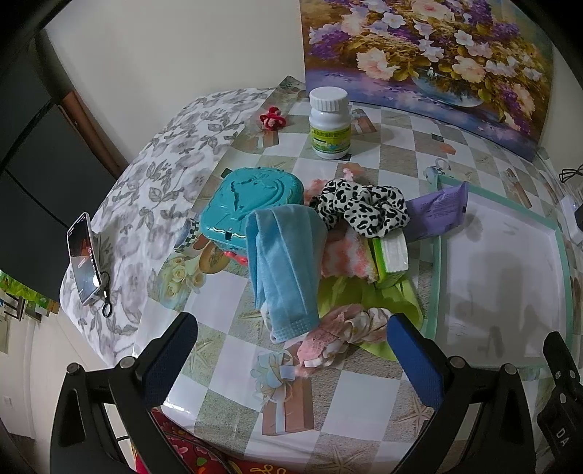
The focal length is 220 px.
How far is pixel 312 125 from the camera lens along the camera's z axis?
27.3 centimetres

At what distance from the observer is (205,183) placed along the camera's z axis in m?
0.308

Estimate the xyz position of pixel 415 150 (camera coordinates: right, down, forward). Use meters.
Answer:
(0.208, -0.166, 0.303)

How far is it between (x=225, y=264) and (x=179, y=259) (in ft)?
0.221

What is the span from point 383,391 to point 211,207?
0.771 ft

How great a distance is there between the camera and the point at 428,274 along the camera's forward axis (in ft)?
0.708

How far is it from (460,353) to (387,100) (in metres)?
0.466

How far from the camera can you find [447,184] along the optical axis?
0.796 feet

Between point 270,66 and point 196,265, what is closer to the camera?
point 196,265

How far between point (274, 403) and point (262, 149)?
0.359m

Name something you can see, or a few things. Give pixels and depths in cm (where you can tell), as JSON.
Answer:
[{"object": "teal plastic case", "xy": [251, 201], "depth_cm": 17.9}, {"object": "phone", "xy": [83, 259]}, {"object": "green tissue pack", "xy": [390, 255], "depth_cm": 16.7}, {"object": "green cloth", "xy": [368, 299], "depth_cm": 20.0}, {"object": "pink-white fuzzy cloth", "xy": [346, 255], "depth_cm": 18.4}, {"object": "purple packet", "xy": [437, 212], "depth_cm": 18.5}]

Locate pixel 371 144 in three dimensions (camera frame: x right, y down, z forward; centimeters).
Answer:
(13.2, -17.3, 32.0)

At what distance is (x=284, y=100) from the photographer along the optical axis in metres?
0.417

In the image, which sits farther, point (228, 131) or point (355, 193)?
point (228, 131)

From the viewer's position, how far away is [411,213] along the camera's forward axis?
0.607 feet

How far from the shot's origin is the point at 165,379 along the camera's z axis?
0.224ft

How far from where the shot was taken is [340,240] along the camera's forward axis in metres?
0.188

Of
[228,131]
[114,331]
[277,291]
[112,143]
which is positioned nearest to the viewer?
[277,291]
